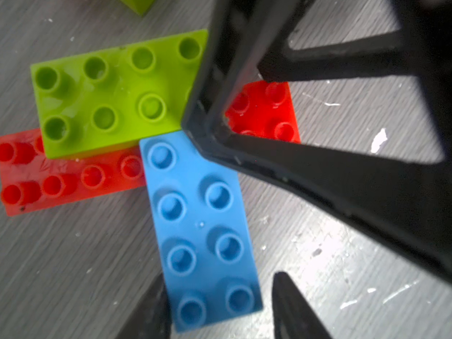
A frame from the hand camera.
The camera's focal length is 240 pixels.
Prompt: If a robot told to pick up whichever of the blue brick near <206, 252> or the lime lego brick near <112, 96> is on the right grabbed the wrong one, which did it grab?
Response: The lime lego brick.

Prompt: If the lime lego brick near <112, 96> slides left in the image, does the sideways gap between it and the blue brick near <206, 252> get smaller?
Response: No.

